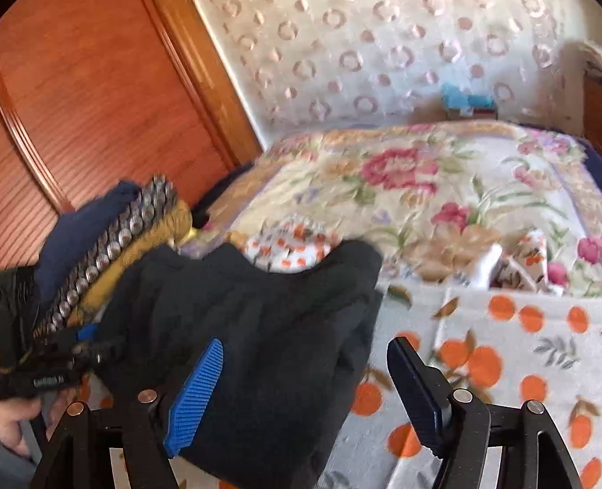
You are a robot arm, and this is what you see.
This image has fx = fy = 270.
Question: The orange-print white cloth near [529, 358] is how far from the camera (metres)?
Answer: 0.118

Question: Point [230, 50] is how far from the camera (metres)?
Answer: 1.593

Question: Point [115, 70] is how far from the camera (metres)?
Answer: 0.637

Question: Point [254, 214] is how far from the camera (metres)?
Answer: 0.829

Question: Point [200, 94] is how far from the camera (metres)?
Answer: 0.987

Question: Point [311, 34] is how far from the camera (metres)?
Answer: 1.372

